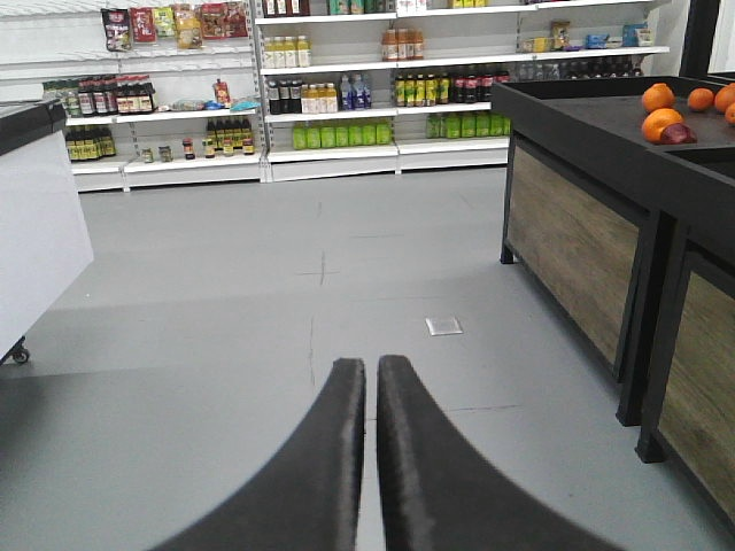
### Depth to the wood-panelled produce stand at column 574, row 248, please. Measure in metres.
Approximately 1.721 m.

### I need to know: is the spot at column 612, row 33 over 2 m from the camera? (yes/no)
Yes.

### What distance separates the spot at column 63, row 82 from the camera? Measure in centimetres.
Approximately 387.2 cm.

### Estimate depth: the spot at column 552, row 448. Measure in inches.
Approximately 56.5 in.

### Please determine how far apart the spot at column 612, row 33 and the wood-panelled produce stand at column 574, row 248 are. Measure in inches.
Approximately 121.2 in.

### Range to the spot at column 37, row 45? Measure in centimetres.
Approximately 387.4 cm.

